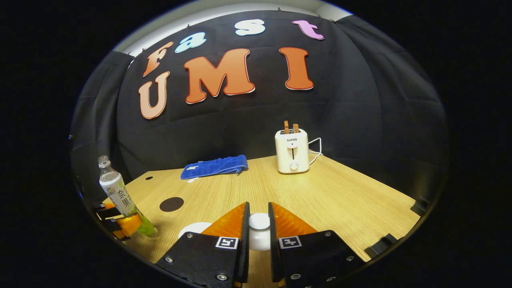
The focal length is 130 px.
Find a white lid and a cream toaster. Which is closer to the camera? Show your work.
White lid: at (259, 221), depth ≈ 11.4 cm
Cream toaster: at (292, 156), depth ≈ 47.4 cm
Depths: 11.4 < 47.4
Answer: white lid
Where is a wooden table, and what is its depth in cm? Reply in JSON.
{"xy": [344, 200], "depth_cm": 24.9}
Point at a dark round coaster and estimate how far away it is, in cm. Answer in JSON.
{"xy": [171, 204], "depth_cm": 34.2}
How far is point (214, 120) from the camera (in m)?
0.684
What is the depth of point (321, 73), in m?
0.597
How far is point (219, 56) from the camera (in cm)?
55.3
